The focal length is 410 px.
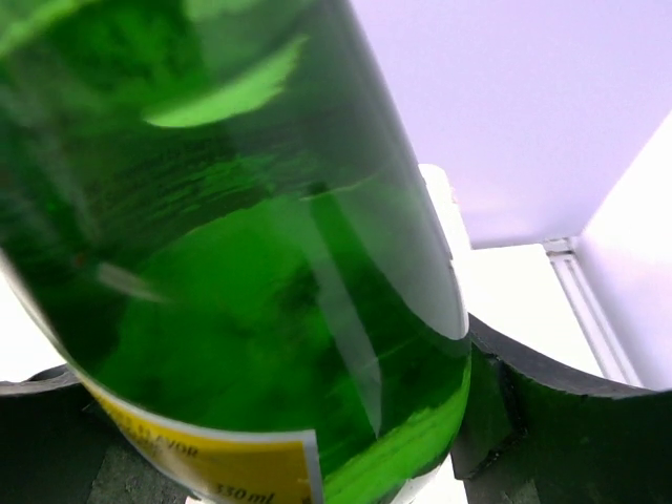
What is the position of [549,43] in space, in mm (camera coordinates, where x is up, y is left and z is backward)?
(209, -208, -415)

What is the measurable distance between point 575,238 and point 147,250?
779mm

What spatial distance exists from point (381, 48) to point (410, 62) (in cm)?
3.4

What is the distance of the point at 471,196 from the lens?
0.600m

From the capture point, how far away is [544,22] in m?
0.396

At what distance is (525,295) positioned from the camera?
651 millimetres

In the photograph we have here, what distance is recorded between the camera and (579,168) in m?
0.575

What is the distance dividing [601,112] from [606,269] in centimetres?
27.6

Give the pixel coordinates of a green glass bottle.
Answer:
[232,264]

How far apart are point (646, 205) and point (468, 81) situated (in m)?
0.332

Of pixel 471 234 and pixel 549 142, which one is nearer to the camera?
pixel 549 142

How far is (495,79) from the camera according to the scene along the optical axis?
17.40 inches

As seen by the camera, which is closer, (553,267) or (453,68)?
(453,68)

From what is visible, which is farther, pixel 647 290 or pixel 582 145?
pixel 647 290

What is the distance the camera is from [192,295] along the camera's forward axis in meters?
0.070

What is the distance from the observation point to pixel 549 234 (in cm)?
70.1

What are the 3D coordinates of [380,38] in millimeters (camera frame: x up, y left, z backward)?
(202, -34, -391)

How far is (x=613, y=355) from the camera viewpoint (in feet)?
1.989
